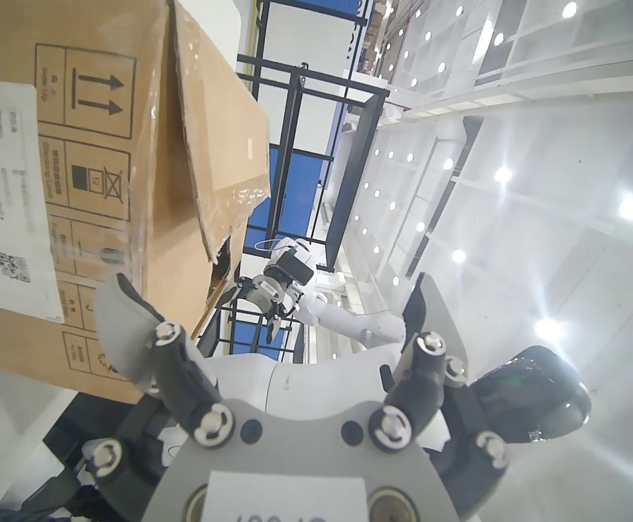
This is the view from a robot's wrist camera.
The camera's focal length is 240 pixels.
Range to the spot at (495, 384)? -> 51.3 centimetres
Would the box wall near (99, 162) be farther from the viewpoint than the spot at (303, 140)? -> Nope
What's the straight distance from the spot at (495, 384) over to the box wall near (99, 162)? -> 74.5 centimetres
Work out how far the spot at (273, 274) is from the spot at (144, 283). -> 37.2 centimetres
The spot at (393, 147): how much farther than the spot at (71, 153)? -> 656.1 centimetres
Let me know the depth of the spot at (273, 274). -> 50.0 centimetres
